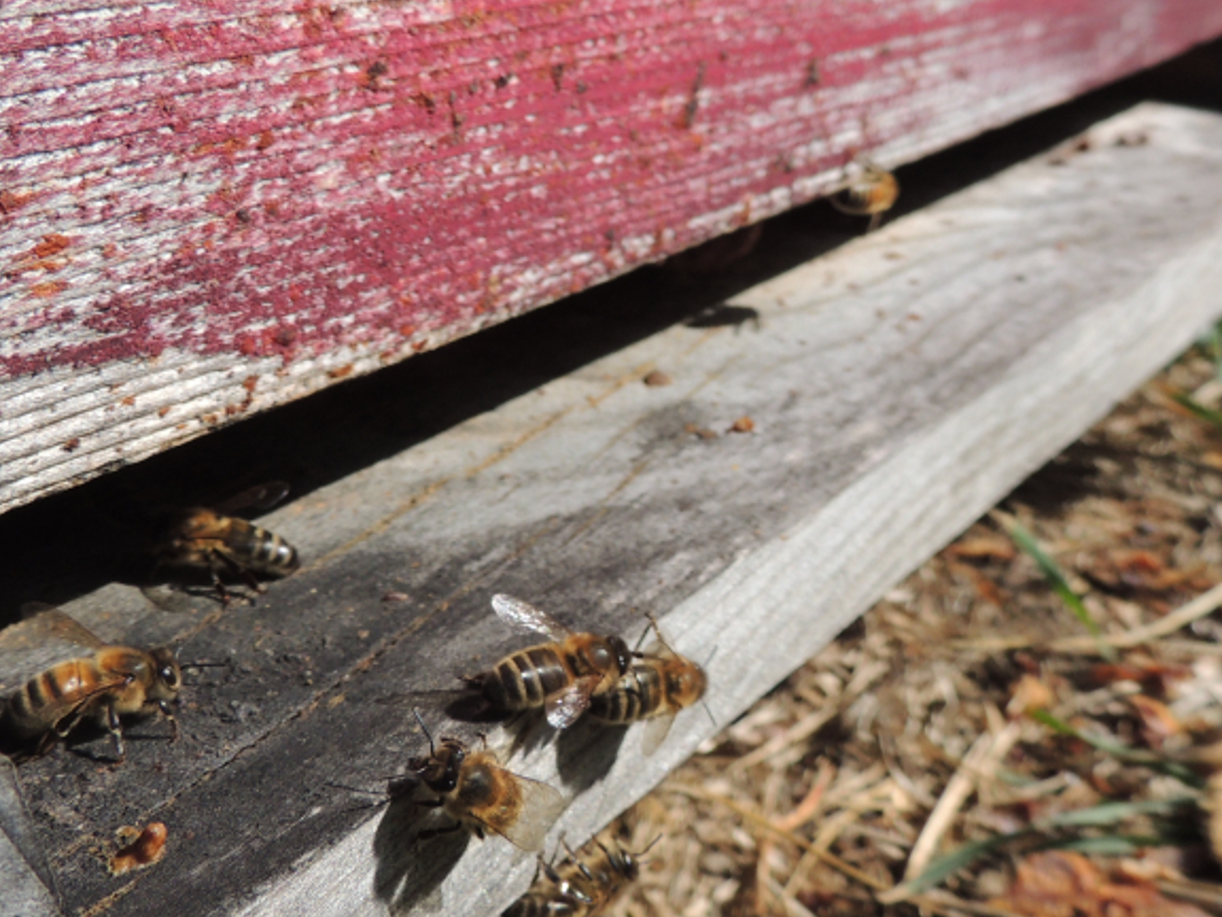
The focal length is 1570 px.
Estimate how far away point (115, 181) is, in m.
0.114
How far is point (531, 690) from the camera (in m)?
0.117
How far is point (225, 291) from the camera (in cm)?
12.3
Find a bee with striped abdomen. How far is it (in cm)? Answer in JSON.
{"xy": [94, 688], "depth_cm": 11.2}
